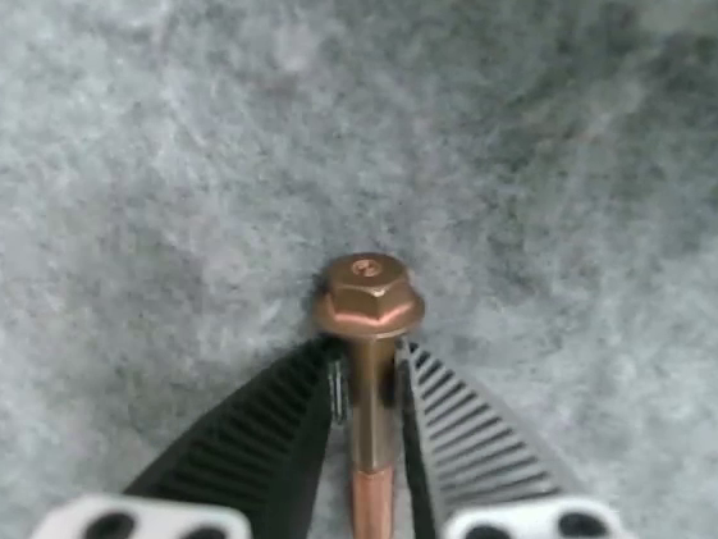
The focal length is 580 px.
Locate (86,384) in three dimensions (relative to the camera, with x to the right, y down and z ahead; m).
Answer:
(-0.061, 0.026, 0.131)

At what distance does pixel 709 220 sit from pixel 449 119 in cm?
5.1

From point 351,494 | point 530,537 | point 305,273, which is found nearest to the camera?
point 530,537

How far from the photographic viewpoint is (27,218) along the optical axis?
115mm

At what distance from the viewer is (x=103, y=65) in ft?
0.332

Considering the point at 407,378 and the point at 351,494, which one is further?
the point at 351,494

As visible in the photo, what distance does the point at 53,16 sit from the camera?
0.098 m

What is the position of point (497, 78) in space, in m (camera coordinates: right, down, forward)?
(0.023, -0.032, 0.096)

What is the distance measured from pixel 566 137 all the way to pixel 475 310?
0.037 meters

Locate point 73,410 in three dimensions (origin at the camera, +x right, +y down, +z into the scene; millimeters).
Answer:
(-65, 32, 135)

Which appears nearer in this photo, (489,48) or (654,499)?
(489,48)

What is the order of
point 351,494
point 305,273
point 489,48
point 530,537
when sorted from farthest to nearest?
point 351,494 → point 305,273 → point 489,48 → point 530,537

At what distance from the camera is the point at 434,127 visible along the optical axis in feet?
0.328

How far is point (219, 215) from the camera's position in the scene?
11.1 centimetres

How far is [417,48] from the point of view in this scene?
0.095 metres

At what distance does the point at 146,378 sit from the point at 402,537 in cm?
7.2

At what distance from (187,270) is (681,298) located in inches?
3.80

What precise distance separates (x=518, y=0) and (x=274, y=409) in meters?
0.078

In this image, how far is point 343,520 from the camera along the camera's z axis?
5.55 inches

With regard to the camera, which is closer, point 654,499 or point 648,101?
point 648,101

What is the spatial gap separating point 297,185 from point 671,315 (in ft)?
0.250

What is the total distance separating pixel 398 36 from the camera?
9.4 centimetres

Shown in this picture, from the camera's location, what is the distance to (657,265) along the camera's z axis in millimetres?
107
